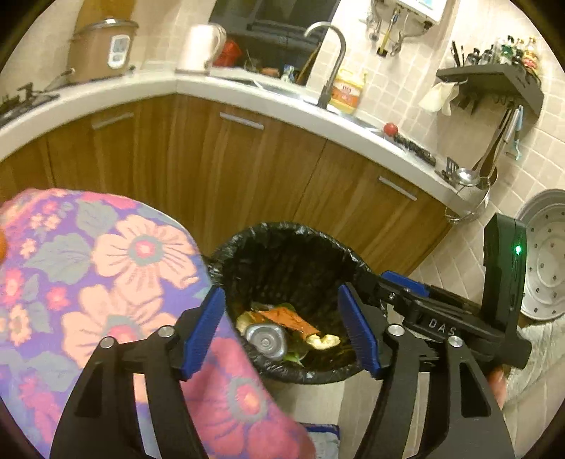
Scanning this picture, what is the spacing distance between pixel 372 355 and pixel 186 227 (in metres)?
0.94

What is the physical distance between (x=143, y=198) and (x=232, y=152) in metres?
0.38

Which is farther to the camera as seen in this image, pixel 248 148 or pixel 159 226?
pixel 248 148

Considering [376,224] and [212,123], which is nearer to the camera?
[212,123]

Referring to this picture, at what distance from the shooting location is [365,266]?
0.36 metres

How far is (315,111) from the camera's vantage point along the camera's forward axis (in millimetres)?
550

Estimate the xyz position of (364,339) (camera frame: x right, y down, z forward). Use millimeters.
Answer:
(34, 44, 78)

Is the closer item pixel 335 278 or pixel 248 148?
pixel 335 278

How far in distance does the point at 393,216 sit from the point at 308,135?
1.182 ft

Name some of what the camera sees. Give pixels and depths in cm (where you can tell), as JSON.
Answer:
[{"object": "pale food scrap", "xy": [323, 341]}, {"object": "black-lined trash bin", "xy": [283, 233], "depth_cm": 37.7}, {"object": "orange snack wrapper", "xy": [290, 318], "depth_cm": 33.6}, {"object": "clear plastic bottle", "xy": [264, 341]}, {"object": "flowered cloth", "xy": [106, 265], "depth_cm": 15.5}, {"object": "packet", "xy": [323, 440]}]

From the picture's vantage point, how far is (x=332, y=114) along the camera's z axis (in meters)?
0.59

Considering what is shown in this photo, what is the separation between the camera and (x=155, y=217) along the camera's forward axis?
0.23 metres

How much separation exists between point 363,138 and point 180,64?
773mm

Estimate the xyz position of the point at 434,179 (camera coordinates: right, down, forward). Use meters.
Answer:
(0.435, -0.157, 0.503)

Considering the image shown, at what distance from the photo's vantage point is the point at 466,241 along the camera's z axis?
19.36 inches

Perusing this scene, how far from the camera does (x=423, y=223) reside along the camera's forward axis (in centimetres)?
60.6

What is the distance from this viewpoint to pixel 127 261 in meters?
0.17

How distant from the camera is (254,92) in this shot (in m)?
0.51
